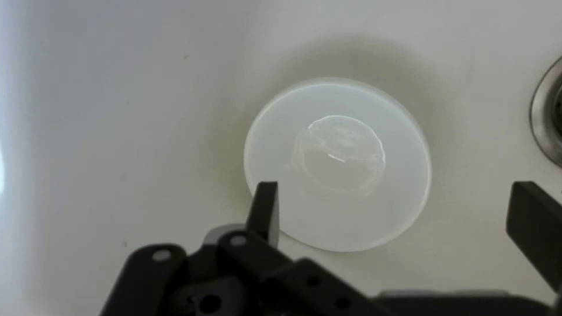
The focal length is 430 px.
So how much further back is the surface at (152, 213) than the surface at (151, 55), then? ~73 mm
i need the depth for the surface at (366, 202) ~330 mm
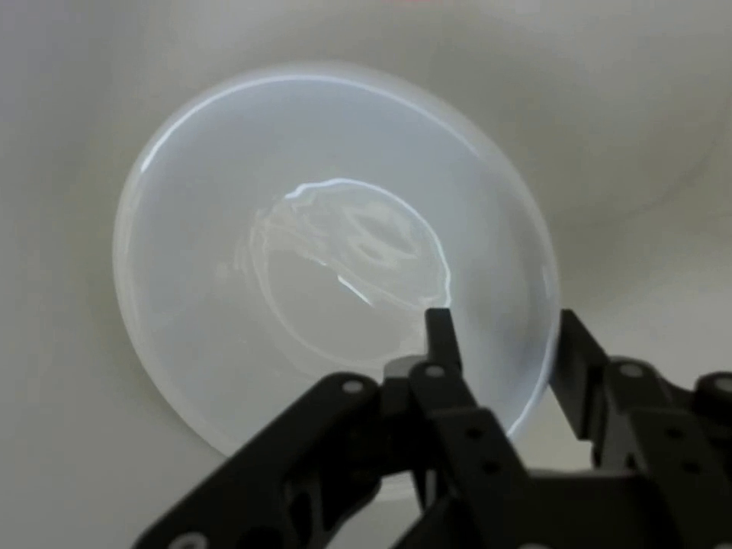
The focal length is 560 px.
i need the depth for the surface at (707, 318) ~166 mm
